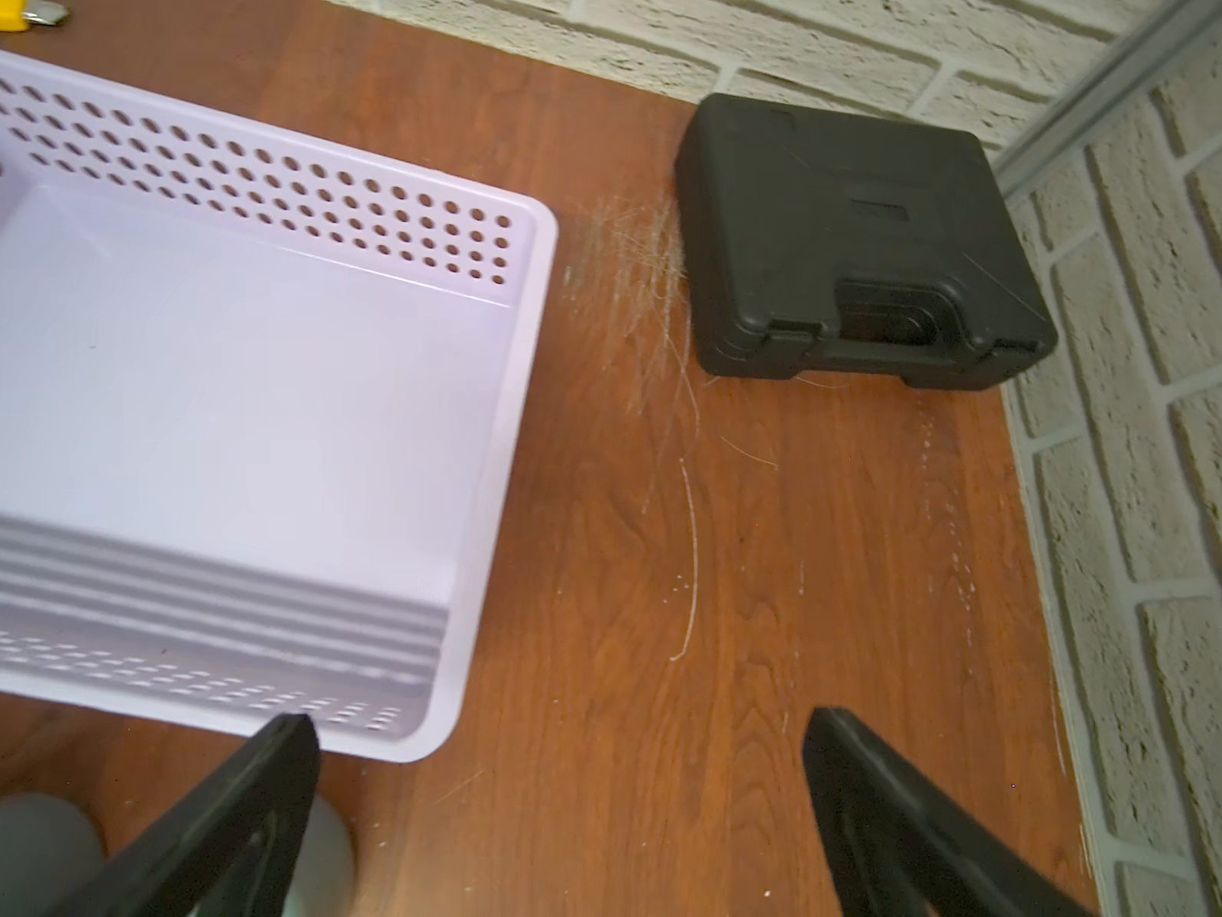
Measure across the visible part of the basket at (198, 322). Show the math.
Actual span ≈ 26.0 cm
Opposite edges: (95, 707), (213, 111)
Span in pixels = √((213 - 95)² + (707 - 111)²) = 608 px
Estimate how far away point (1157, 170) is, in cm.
38.4
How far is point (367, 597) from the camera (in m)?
0.27
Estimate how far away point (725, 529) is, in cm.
32.2
